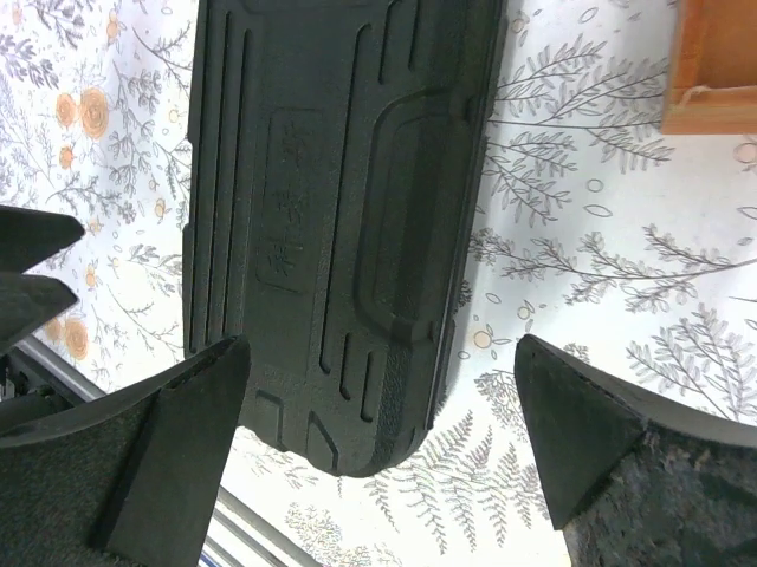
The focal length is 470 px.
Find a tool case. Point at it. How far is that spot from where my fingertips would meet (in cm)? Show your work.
Where the fingertips would meet: at (380, 346), depth ≈ 14.9 cm
Tool case: at (340, 111), depth ≈ 18.4 cm
Forward = object depth − fingertip depth = 18.4 − 14.9 = 3.5 cm
Right of the fingertips ≈ -1.6 cm
Down from the fingertips ≈ -8.9 cm
Distance = √(forward² + right² + down²) = √(3.5² + (-1.6)² + (-8.9)²) = 9.7 cm
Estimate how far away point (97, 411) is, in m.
0.086
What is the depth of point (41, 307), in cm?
17.6
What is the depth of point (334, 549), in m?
0.306
